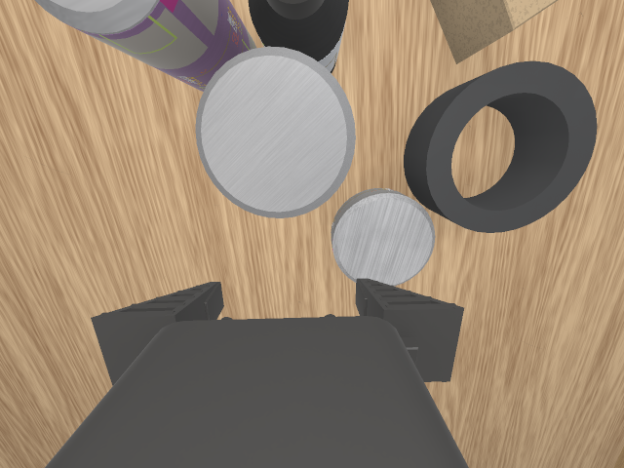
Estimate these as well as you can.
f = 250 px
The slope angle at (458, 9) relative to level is 90°.
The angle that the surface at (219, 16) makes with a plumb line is 0°.
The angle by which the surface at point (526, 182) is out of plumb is 0°.
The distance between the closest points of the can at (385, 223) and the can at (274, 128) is 32 mm.
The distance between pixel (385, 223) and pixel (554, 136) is 128 mm.
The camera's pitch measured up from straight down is 19°.
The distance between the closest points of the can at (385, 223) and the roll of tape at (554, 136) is 5 mm.
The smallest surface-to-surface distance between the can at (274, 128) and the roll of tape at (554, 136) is 59 mm.
